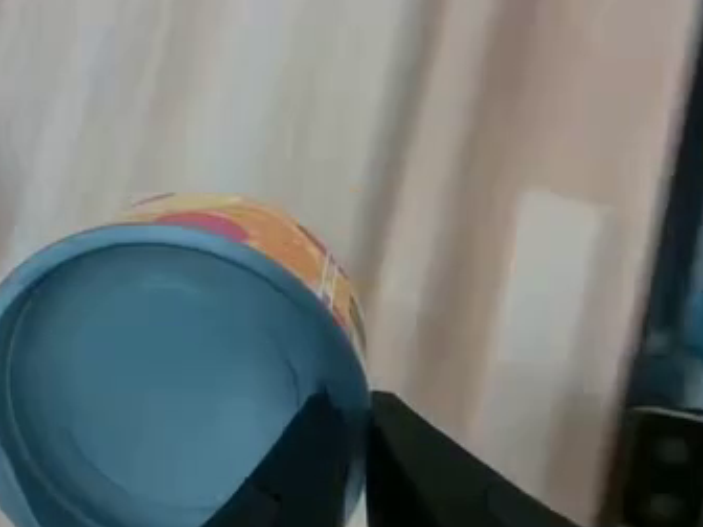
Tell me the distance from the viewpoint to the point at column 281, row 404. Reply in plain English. It's about 4.6 inches away.
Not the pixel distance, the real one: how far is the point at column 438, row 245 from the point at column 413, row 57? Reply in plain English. It's about 2.7 inches.
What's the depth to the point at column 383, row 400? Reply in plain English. It's roughly 4.1 inches from the lens.
